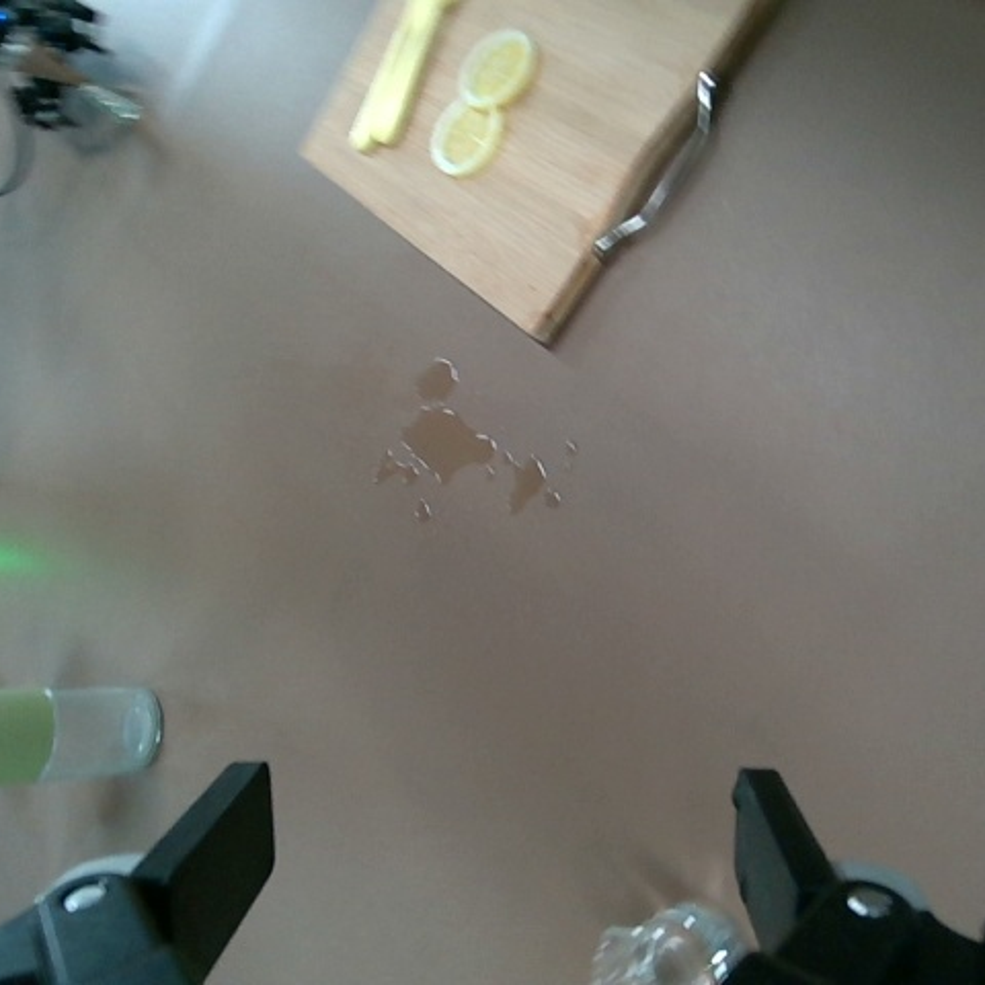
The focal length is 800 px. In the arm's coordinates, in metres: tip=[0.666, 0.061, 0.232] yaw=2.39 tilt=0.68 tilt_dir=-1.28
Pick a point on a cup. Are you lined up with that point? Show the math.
Cup: at (672, 955)
Where the gripper would land if lowered straight down: (839, 714)
Error right in the picture: about -0.087 m
Error up in the picture: about -0.113 m
Picture right, in the arm's axes = (cos(yaw), sin(yaw)) = (cos(2.39), sin(2.39)) = (-0.731, 0.683)
Picture up, in the arm's axes = (-sin(yaw), cos(yaw)) = (-0.683, -0.731)
Move = error right * picture right + error up * picture up = -0.087 * (-0.731, 0.683) + (-0.113) * (-0.683, -0.731) = (0.141, 0.023) m
New position = tip + move = (0.666, 0.061) + (0.141, 0.023) = (0.807, 0.084) m
Distance to move = sqrt(0.141^2 + 0.023^2) = 0.143 m
Lined up (within 0.02 m)? 0.143 >= 0.02, so no
